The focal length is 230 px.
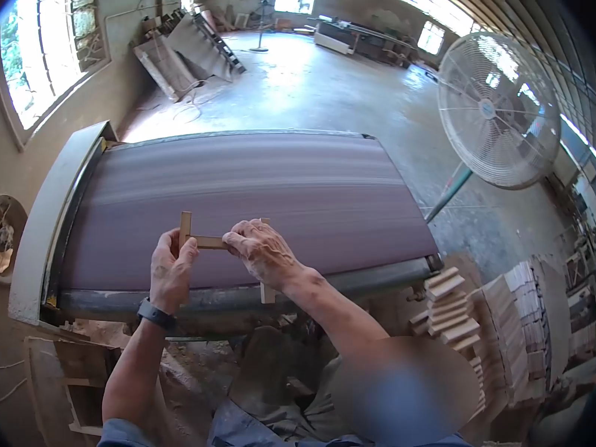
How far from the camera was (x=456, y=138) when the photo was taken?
28.12 inches

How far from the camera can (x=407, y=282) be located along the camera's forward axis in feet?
1.600

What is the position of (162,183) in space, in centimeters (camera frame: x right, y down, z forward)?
(-32.2, -9.7, 47.4)

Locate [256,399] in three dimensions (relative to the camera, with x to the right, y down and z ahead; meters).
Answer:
(-0.086, 0.387, 0.388)

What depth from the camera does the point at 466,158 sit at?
697mm

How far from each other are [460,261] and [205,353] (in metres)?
1.234

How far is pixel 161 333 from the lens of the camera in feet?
0.802

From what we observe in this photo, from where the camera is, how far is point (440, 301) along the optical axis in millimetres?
484

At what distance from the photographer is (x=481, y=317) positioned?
595 millimetres

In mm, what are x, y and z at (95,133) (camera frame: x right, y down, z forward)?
(-692, -320, 507)

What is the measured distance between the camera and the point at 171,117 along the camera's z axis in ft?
6.695

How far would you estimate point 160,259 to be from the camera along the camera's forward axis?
10.75 inches

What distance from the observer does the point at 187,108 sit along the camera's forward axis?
7.183 ft
